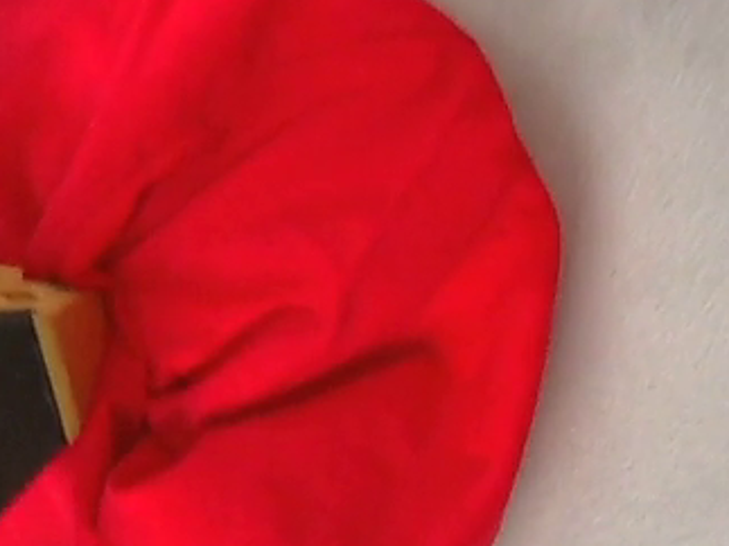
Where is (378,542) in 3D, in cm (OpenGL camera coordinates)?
(0.3, -5.7, -18.9)

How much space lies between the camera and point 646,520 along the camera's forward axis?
19.1 cm

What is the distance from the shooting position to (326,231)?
19.5 cm

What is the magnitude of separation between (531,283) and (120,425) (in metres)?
0.105

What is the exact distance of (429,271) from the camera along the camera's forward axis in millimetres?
192

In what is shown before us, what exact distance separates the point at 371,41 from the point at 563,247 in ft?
0.206

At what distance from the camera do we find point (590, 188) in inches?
7.85

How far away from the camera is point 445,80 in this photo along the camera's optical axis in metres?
0.192

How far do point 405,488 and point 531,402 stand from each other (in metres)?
0.033

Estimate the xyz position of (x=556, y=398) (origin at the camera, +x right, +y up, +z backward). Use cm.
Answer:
(4.3, -2.8, -20.3)

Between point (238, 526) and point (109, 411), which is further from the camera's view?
point (109, 411)

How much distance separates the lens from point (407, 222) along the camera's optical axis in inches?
7.56

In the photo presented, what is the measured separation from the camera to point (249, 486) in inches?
7.58

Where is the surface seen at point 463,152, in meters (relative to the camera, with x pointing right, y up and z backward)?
(0.021, 0.026, -0.191)

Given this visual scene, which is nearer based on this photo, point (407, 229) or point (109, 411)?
point (407, 229)

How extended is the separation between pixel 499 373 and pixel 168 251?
8.4cm

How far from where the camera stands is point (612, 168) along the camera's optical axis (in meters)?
0.197

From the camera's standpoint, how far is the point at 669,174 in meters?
0.190

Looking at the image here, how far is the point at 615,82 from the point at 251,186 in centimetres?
8.4

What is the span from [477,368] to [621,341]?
3.3cm

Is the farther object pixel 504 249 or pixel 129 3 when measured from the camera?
pixel 129 3
